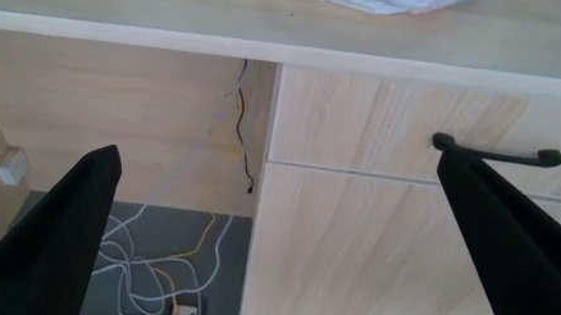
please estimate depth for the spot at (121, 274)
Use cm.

It's roughly 117.5 cm from the lens.

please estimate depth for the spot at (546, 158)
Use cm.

It's roughly 42.2 cm from the lens.

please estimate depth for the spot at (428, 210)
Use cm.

It's roughly 50.3 cm from the lens.

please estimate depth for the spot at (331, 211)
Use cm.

It's roughly 51.7 cm from the lens.

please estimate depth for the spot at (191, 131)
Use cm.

It's roughly 108.6 cm from the lens.

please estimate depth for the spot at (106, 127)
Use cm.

It's roughly 110.3 cm from the lens.

